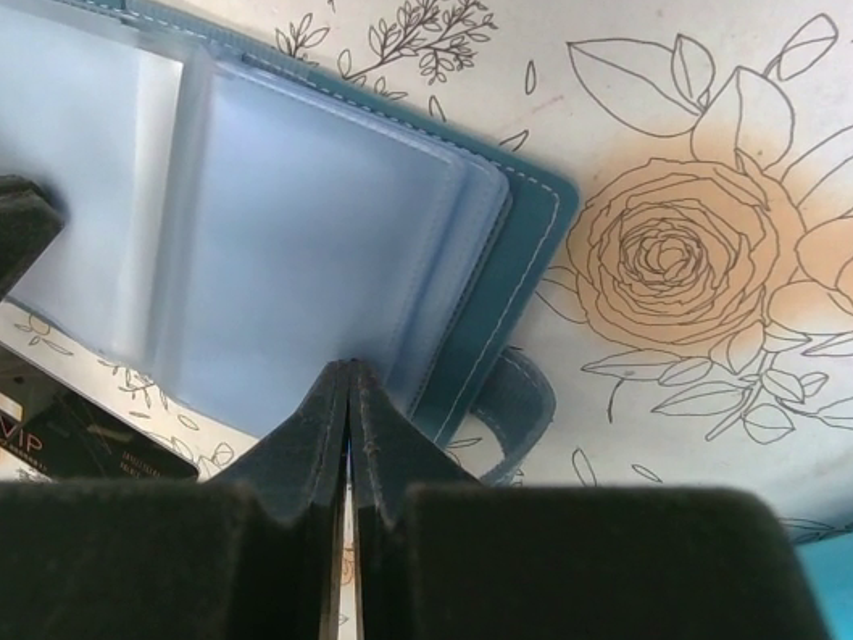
Prompt: The direction from the black card seen at (41,419) to the card holder seen at (274,223) in the image: down or up?
Response: up

Prompt: Does moving the card holder seen at (274,223) to where the black card seen at (41,419) is mean moving it farther from the camera or closer to the camera?
Response: farther

Prompt: The black card seen at (41,419) doesn't move. Which way, right or left, does the card holder seen at (274,223) need to travel in the image to reach it?
Response: left

